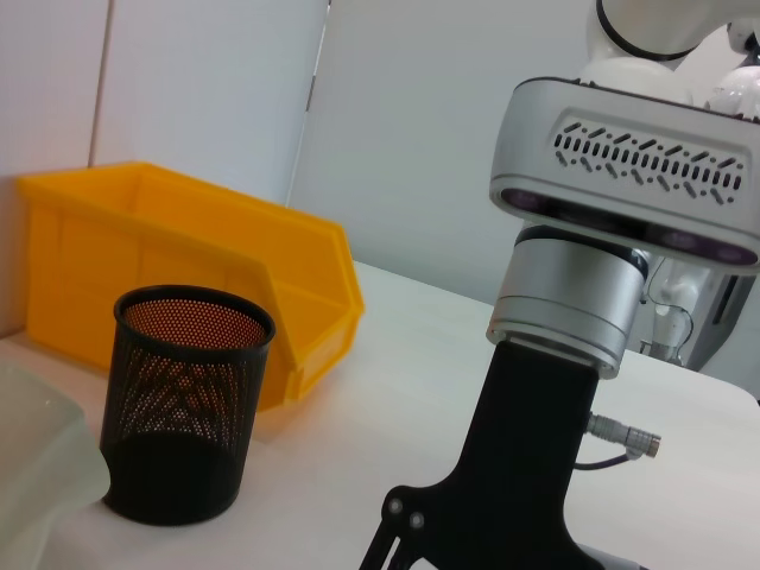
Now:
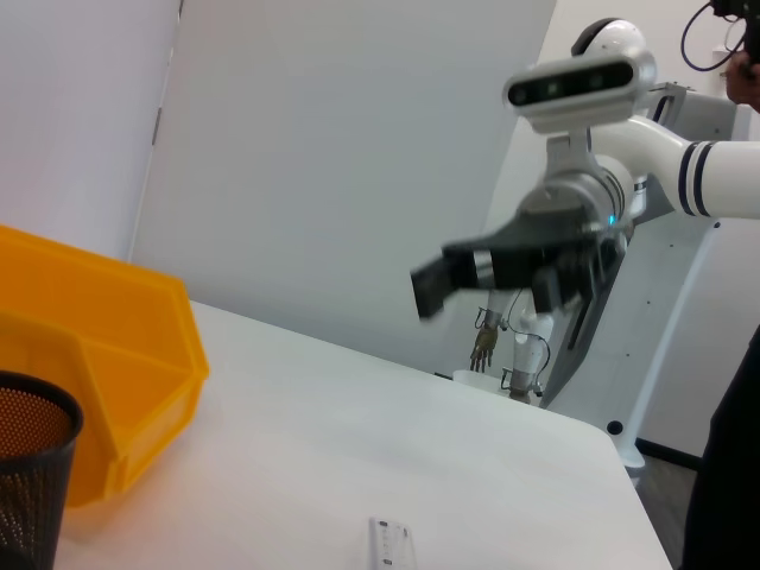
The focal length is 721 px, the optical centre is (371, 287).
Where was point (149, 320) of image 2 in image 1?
[314, 260]
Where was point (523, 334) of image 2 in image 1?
[664, 305]
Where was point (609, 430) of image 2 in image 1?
hidden
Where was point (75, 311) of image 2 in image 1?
[252, 252]
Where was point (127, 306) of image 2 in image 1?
[296, 249]
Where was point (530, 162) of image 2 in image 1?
hidden
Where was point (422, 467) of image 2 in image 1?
hidden
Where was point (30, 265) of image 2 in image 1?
[215, 212]
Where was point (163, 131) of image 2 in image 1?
[316, 98]
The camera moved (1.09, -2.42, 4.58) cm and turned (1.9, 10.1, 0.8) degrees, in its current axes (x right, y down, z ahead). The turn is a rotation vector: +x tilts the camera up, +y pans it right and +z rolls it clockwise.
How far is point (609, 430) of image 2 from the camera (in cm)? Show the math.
Same point in image 1: hidden, so can't triangulate
Depth by eye: about 218.4 cm
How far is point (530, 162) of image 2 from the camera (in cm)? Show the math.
Same point in image 1: hidden, so can't triangulate
Depth by eye: about 266.2 cm
